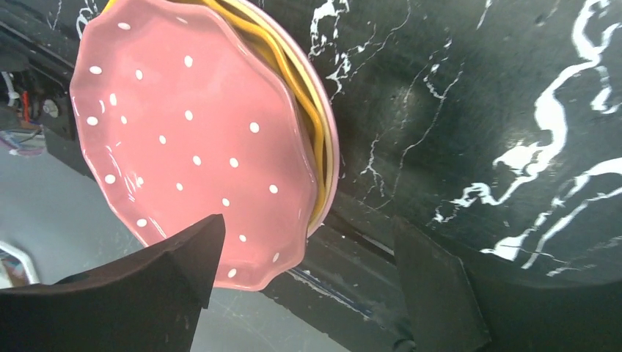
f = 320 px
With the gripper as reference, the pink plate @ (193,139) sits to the left.
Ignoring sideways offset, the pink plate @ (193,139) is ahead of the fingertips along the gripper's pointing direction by 0.074 metres.
